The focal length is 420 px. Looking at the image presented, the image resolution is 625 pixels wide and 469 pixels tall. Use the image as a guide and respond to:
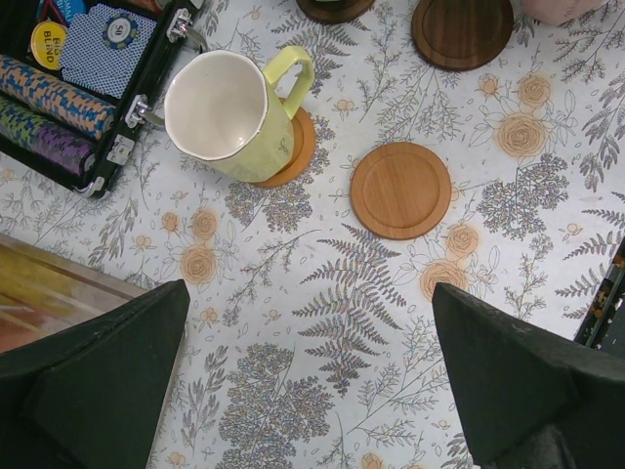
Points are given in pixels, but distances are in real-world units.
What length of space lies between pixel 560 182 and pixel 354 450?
0.973 feet

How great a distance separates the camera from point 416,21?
395mm

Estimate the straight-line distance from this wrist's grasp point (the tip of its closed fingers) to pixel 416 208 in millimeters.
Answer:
252

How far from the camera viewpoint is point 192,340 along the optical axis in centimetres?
41.8

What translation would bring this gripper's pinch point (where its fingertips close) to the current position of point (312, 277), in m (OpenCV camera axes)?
(0.002, 0.021, 0.249)

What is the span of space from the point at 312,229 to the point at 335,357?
12.1 cm

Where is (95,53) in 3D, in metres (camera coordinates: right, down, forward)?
(-0.231, -0.192, 0.445)

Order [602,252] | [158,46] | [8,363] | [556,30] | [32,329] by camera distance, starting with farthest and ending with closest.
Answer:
[32,329] → [158,46] → [556,30] → [602,252] → [8,363]

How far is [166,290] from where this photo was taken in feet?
0.436

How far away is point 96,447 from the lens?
3.47 inches

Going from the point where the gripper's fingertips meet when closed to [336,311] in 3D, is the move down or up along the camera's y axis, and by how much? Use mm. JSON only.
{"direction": "down", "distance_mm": 51}

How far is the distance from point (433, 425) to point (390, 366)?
6.1cm

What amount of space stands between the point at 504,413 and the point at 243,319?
33.7 centimetres

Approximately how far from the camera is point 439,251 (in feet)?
1.228

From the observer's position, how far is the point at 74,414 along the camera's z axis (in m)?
0.081

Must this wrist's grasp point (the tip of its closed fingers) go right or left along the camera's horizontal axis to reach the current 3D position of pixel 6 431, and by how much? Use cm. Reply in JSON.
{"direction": "left", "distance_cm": 4.5}

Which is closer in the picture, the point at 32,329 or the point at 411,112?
the point at 411,112

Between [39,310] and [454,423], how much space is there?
44.5cm

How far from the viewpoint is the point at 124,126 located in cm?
42.3

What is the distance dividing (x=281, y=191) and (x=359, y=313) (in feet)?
0.457

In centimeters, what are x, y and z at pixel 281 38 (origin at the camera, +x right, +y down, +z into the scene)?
(-3.2, -20.0, 43.0)

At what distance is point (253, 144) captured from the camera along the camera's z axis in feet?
0.985

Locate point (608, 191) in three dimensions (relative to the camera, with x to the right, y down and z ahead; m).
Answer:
(0.249, -0.036, 0.348)

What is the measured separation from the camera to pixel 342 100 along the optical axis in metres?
0.409

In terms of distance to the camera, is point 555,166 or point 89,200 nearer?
point 555,166

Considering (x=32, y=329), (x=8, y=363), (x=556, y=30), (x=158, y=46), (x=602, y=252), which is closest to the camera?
(x=8, y=363)

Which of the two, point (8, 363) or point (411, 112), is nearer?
point (8, 363)
